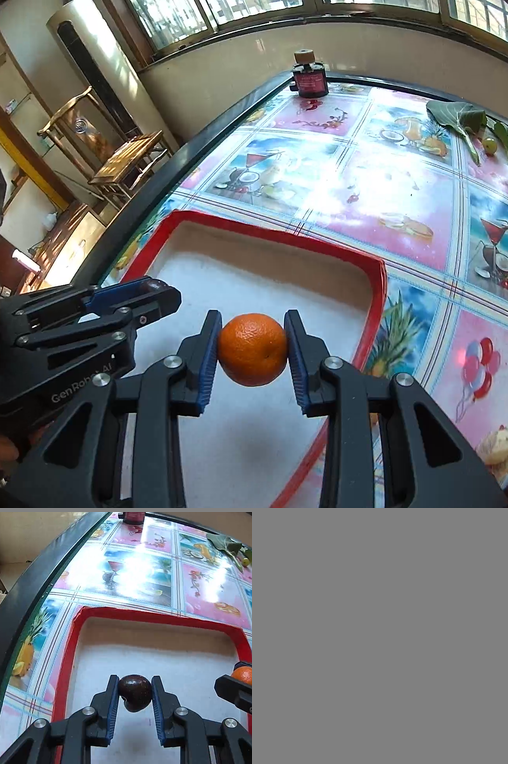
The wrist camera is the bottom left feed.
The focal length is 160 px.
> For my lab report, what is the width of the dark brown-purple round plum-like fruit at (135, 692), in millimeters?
About 22 millimeters, judging by the image.
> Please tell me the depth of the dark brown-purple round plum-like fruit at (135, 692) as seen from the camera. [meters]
It's about 0.106 meters away.
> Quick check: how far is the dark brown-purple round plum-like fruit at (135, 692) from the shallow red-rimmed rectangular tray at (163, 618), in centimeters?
roughly 9.2 centimeters
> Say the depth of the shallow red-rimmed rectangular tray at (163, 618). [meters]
Maybe 0.171 meters.
